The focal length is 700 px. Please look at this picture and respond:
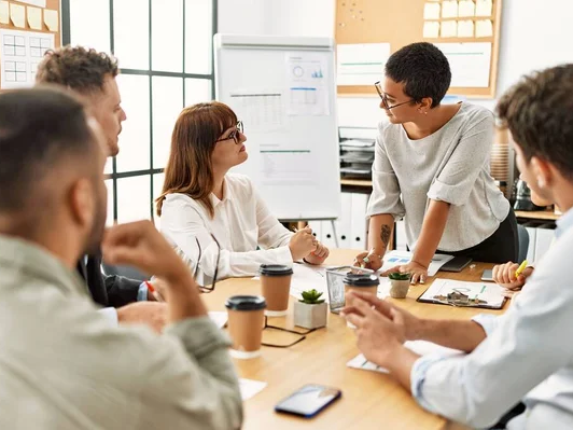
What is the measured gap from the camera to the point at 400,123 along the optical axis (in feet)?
8.61

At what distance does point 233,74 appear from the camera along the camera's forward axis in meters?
3.77

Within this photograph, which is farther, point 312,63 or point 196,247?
point 312,63

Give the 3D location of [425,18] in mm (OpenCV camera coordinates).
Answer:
(921, -1294, 4637)

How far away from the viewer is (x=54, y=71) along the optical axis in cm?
181

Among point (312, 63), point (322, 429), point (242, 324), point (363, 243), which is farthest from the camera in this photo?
point (363, 243)

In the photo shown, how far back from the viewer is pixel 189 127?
8.13 ft

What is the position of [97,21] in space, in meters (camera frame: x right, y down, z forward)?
(-1.02, -1.04, 3.81)

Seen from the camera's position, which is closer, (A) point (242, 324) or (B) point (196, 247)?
(A) point (242, 324)

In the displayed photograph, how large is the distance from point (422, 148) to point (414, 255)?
1.61 feet

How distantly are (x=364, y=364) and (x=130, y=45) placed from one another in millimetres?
3101

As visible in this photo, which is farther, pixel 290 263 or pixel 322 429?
pixel 290 263

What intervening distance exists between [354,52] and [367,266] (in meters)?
2.93

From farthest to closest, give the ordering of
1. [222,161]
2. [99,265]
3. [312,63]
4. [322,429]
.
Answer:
[312,63] > [222,161] > [99,265] > [322,429]

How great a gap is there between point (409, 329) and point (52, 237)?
0.87 meters

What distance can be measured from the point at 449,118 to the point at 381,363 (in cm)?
147

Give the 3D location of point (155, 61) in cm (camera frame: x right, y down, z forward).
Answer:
(-79, -92, 426)

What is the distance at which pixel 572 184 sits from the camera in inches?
50.6

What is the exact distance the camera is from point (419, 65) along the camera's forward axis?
251cm

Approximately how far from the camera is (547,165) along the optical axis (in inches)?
50.9

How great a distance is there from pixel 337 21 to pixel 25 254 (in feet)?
14.6

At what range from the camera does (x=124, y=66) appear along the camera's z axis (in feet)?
13.2

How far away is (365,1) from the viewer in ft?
15.9
